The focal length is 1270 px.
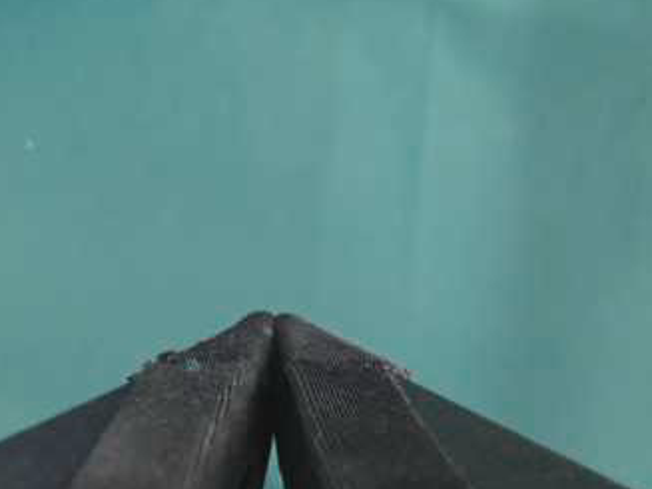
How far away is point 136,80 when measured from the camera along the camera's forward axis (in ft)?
1.360

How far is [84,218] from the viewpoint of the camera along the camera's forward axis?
41.5 centimetres

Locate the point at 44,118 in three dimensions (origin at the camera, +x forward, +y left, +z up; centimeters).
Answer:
(41.1, 9.2, 4.1)

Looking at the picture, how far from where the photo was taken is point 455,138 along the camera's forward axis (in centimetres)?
43.2

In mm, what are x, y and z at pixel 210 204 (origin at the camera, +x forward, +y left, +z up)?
(421, 38, 13)

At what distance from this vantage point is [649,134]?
44.3 cm

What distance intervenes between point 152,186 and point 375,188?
7.5 cm

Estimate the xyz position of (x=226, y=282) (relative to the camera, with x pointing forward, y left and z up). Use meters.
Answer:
(0.424, 0.033, -0.013)

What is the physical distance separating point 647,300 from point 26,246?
213 millimetres

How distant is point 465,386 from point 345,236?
67 mm

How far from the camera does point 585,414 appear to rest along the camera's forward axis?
1.467 feet

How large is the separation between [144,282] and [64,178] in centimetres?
4.3

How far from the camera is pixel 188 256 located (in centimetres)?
42.2

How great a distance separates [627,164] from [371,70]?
3.72 inches

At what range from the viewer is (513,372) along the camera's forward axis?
0.442 meters

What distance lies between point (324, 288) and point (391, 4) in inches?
3.81

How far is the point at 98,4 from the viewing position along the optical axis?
41.1cm

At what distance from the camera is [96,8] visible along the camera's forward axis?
16.17 inches
